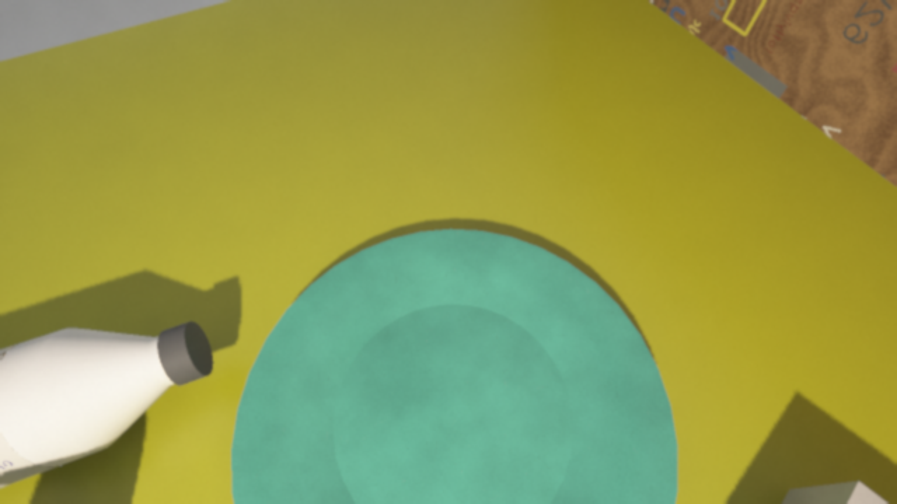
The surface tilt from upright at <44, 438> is 32°.
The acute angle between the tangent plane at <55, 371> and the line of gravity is 62°.
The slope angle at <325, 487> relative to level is 20°.
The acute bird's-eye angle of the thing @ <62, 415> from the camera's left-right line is 21°.
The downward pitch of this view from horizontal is 58°.
